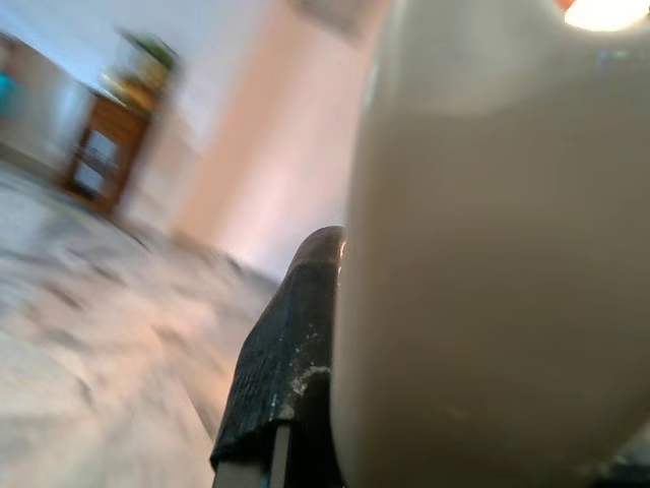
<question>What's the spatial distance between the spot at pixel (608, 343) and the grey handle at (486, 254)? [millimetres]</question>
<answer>21 millimetres</answer>
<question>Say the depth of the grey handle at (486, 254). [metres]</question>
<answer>0.054 metres</answer>
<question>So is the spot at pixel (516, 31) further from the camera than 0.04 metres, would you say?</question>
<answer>Yes</answer>
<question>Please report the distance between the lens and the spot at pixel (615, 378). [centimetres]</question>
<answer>5.7 centimetres</answer>
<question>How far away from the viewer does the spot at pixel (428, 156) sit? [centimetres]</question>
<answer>5.8 centimetres</answer>
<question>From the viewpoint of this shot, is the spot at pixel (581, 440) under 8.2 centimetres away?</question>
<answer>Yes</answer>
